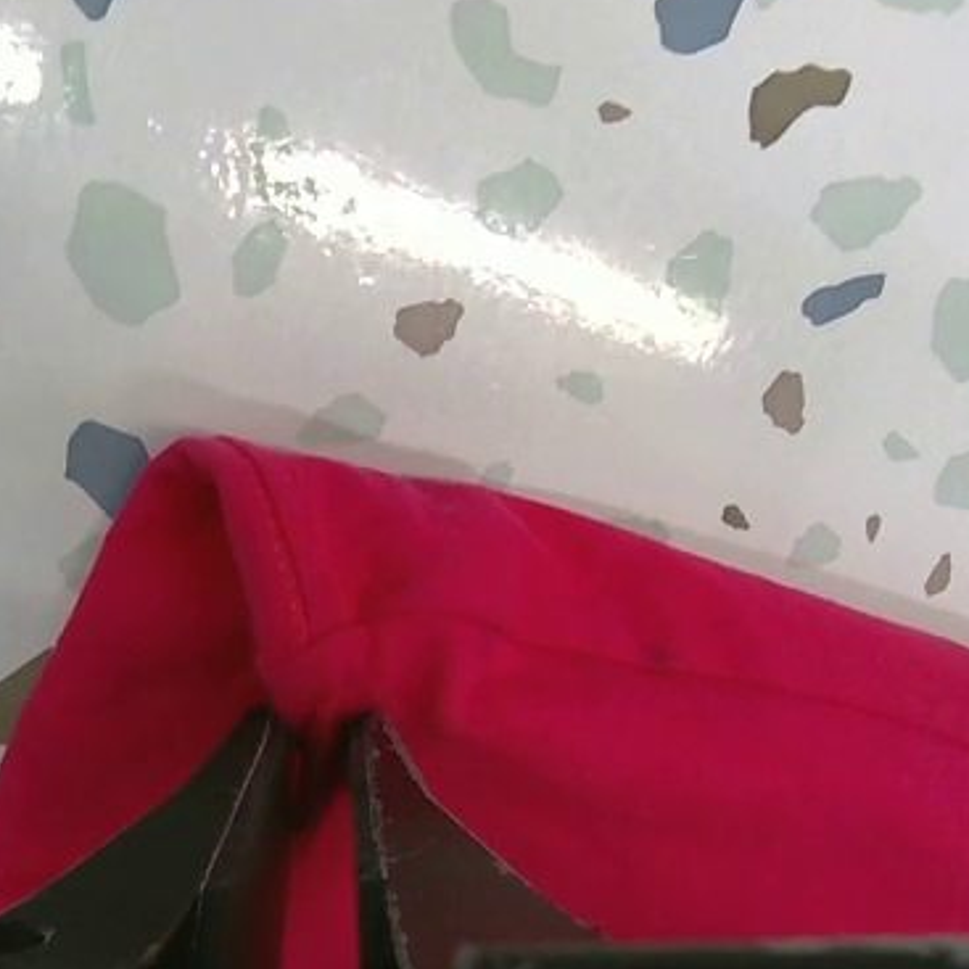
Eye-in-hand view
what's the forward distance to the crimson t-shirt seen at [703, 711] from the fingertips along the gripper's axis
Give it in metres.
Looks like 0.017 m.
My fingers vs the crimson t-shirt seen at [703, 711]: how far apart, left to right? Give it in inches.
2.5 in right, more or less.
